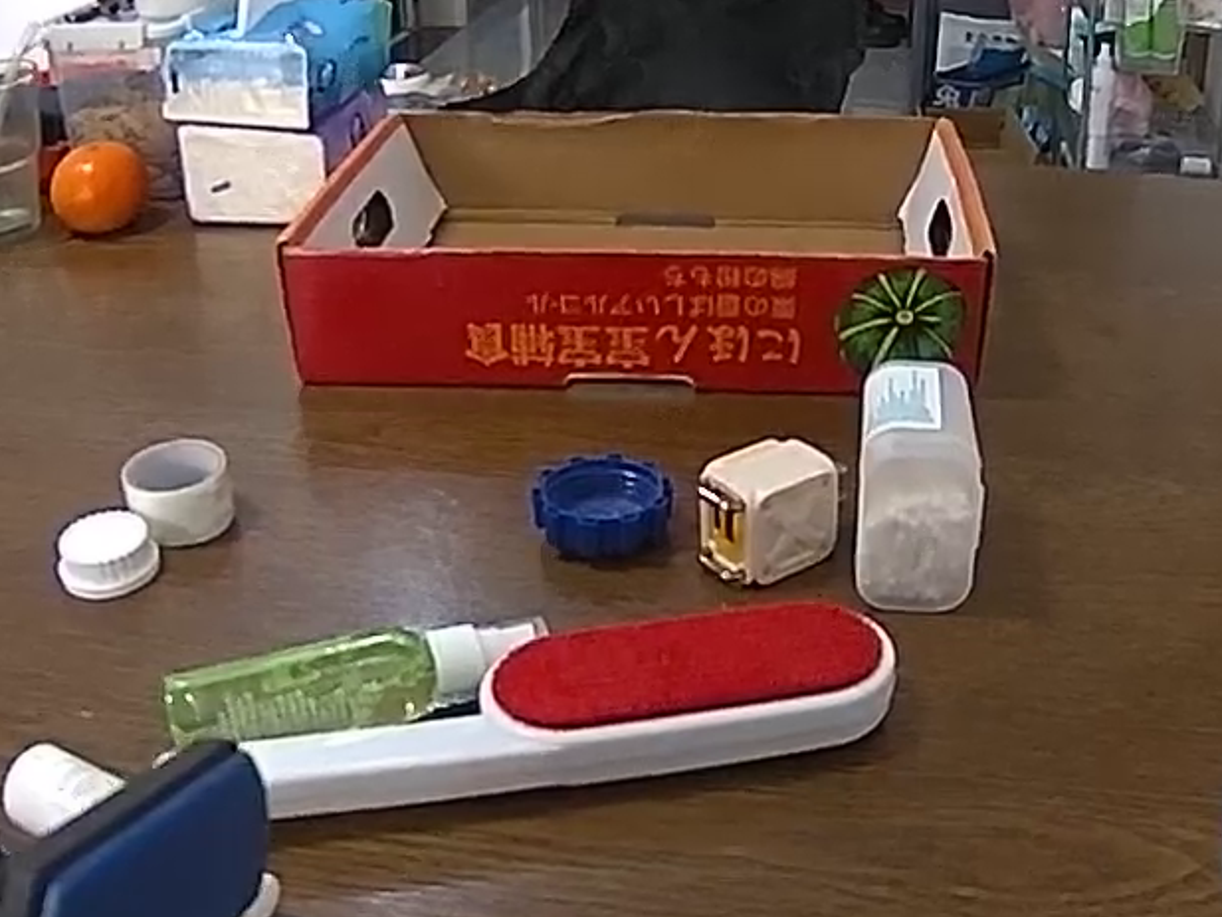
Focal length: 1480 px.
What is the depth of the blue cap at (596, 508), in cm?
56.4
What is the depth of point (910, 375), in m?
0.57
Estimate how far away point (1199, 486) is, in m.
0.62
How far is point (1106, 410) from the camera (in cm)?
67.7
